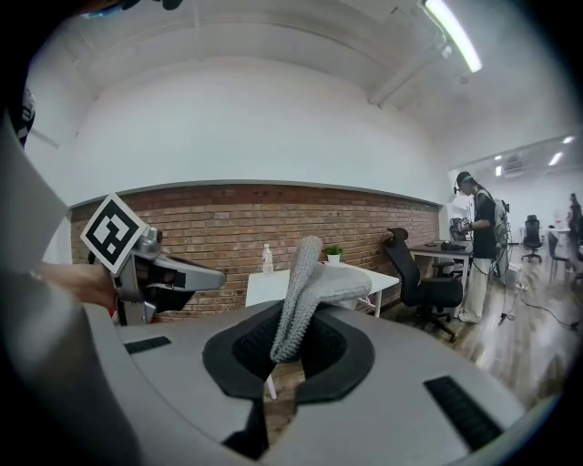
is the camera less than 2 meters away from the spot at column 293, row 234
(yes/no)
Yes.
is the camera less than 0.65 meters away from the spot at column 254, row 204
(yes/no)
No.
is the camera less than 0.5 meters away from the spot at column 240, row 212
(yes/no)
No.
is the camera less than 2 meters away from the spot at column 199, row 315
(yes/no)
Yes.
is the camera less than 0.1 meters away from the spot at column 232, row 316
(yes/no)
Yes.
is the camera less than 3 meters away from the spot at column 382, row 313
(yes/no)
Yes.
